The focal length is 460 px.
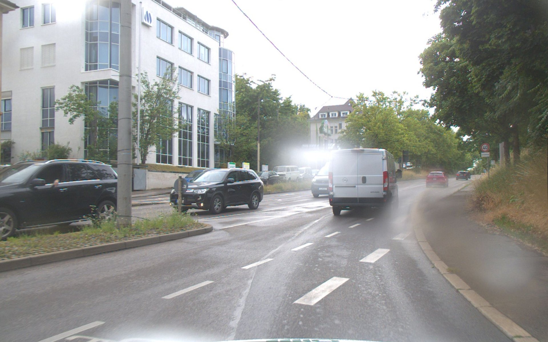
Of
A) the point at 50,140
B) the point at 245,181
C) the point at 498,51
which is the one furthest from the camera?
the point at 50,140

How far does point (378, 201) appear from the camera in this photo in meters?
14.7

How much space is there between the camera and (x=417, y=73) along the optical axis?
2592 cm

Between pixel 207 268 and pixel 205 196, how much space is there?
29.0ft

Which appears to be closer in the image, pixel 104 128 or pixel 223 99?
pixel 104 128

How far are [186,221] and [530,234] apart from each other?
26.6 ft

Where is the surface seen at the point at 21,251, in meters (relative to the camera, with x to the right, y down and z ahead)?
(-4.30, 1.33, 7.72)

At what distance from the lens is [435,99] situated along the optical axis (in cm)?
2710

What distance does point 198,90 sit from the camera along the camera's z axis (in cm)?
4915

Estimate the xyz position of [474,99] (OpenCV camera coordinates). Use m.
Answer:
(9.50, -3.16, 22.30)

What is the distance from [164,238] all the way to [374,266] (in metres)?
4.77

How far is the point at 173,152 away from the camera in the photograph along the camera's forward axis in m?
44.3

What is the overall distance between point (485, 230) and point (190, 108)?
131 feet

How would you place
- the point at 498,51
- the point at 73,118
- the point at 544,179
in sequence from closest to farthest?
the point at 544,179
the point at 498,51
the point at 73,118

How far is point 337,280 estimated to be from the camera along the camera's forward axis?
6.66 meters

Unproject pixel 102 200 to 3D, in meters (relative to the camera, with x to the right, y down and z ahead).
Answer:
(-4.83, 0.84, 12.63)

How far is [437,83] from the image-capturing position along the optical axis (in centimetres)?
2363

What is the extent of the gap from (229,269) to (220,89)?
4743cm

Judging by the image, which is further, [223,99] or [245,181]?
[223,99]

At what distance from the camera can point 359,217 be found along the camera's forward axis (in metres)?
14.8

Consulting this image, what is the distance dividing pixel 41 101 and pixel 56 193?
31.1 metres

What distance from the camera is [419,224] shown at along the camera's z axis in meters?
12.8
